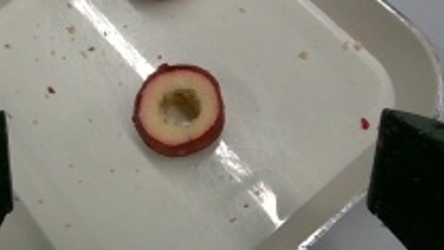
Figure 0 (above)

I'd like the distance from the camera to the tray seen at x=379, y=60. Around 173 millimeters.
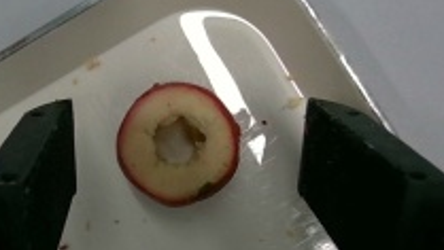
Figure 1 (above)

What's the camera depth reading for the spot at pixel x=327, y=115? Approximately 91 millimeters.
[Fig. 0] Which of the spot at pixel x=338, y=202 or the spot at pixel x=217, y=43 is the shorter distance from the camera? The spot at pixel x=338, y=202 is closer to the camera.
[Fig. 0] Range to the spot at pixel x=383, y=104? Depth: 169 millimeters.
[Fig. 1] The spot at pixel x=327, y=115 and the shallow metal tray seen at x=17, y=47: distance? Straight line: 73 millimeters.
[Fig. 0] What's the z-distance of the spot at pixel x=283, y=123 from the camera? I'd estimate 166 millimeters.
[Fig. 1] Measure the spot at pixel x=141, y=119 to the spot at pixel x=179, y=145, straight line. 11 millimeters or so.
